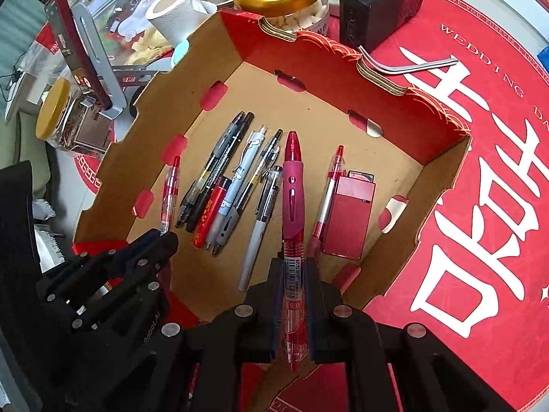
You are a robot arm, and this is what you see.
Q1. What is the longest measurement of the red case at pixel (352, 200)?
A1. 66 mm.

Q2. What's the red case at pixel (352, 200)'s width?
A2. 33 mm.

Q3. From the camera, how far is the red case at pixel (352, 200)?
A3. 192 mm.

